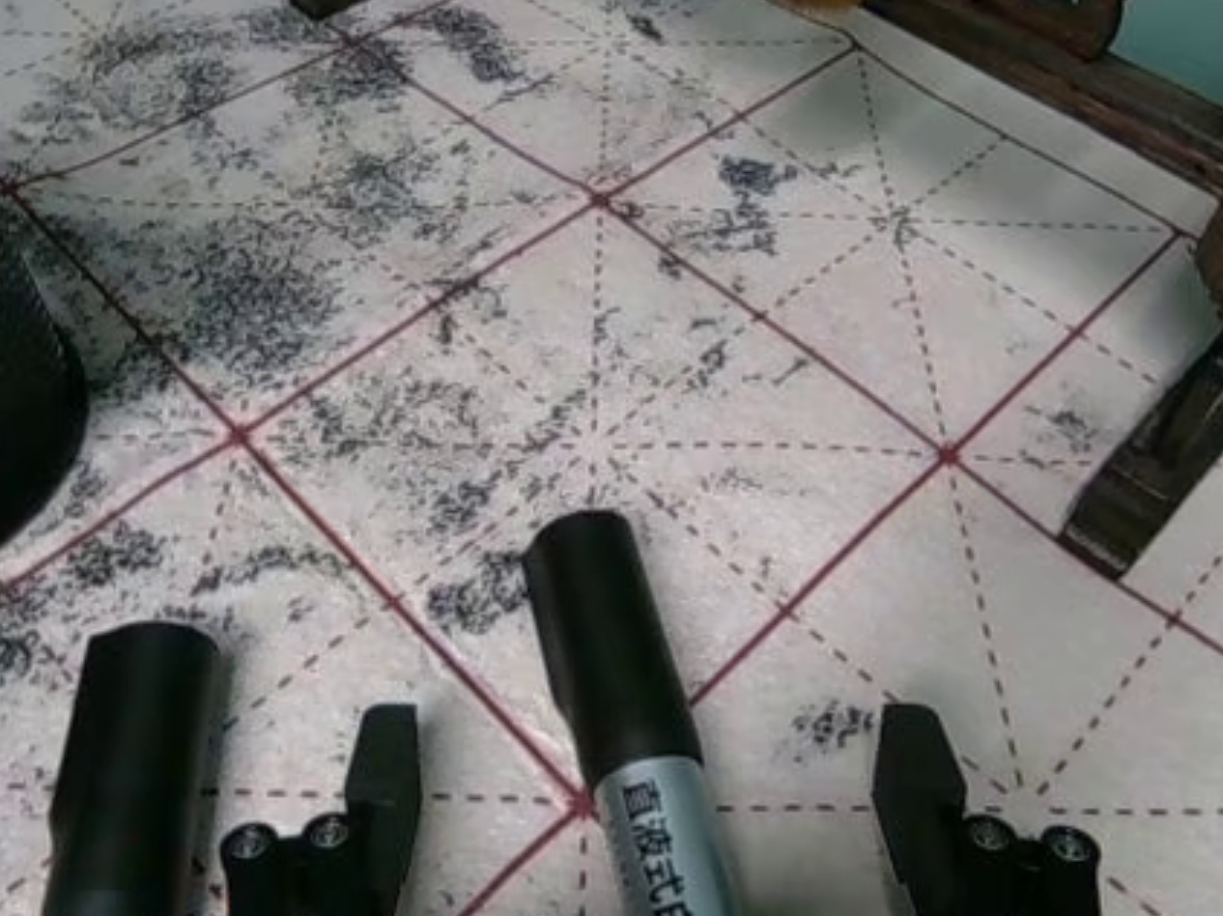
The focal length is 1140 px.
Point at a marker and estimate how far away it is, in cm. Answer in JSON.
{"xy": [612, 676], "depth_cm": 17.9}
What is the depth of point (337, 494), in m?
0.220
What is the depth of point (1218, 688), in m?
0.197
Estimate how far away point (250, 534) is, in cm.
21.3
